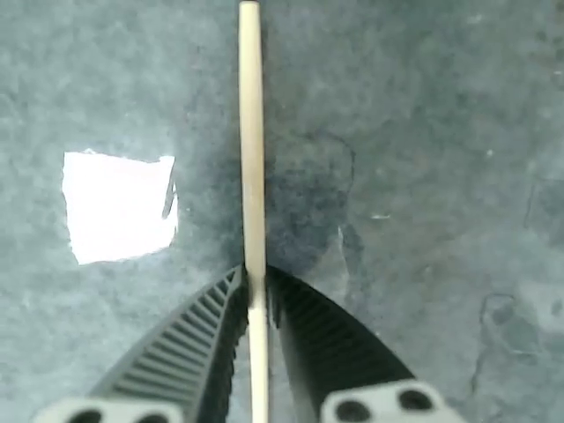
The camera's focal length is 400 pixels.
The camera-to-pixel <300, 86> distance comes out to four inches.
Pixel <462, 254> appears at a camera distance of four inches.
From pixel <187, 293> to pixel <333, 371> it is two inches.
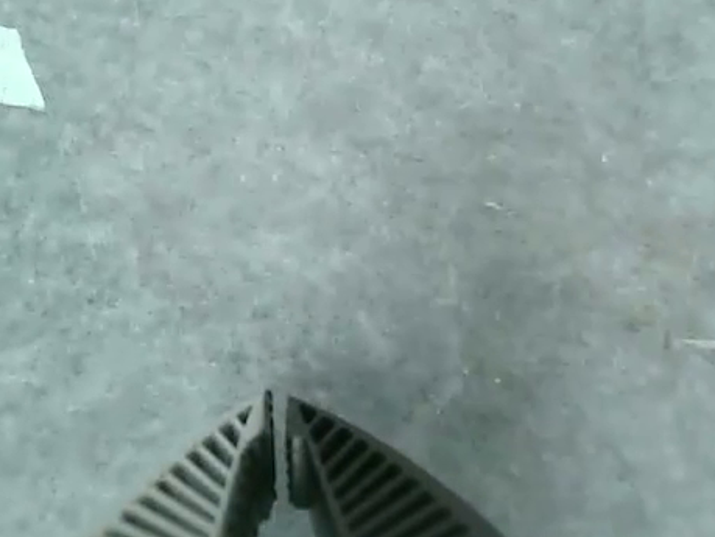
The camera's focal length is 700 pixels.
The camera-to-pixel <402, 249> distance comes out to seven inches.
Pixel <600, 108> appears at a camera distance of seven inches.
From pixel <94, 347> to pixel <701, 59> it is seven inches.
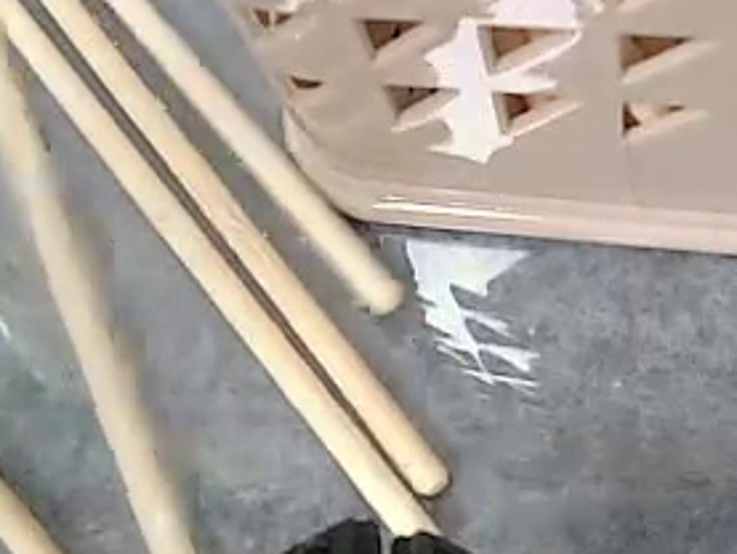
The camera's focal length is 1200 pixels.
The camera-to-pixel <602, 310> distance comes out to seven inches.
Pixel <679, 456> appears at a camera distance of seven inches.
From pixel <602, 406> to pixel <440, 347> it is one inch.
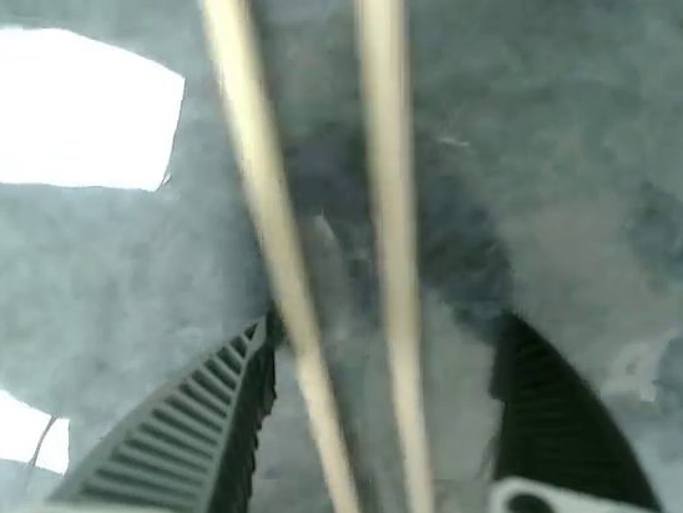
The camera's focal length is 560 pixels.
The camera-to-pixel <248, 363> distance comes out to four inches.
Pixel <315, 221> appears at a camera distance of four inches.
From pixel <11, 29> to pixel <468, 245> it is three inches.
